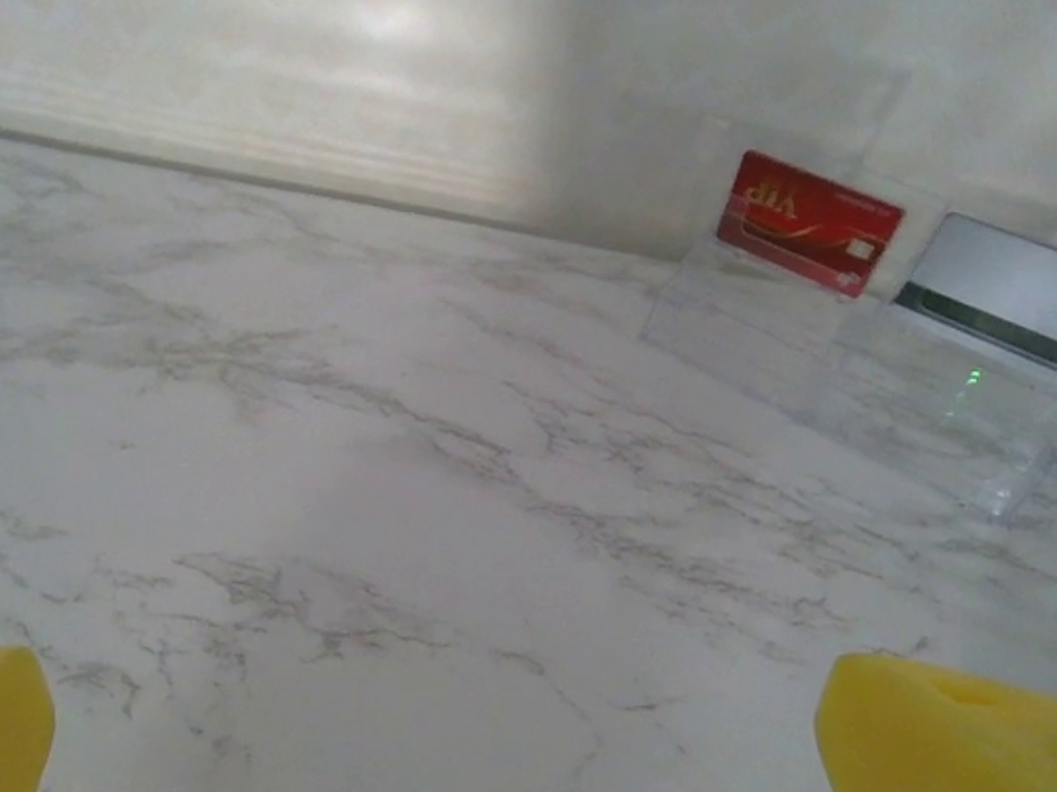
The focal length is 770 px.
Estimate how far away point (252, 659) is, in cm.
24.6
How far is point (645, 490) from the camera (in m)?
0.338
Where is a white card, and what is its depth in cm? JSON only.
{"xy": [997, 272], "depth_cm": 37.3}
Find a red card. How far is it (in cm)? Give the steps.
Location: (810, 225)
Edges: (730, 194), (881, 255)
Span in pixels = √((881 - 730)² + (255 - 194)²) = 163 px
Real span ≈ 8.5 cm
Depth = focal length · real span / span in pixels = 770 · 8.5 / 163 = 40.2 cm
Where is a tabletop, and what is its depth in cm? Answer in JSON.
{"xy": [293, 478], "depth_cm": 31.1}
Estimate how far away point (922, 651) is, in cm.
28.9
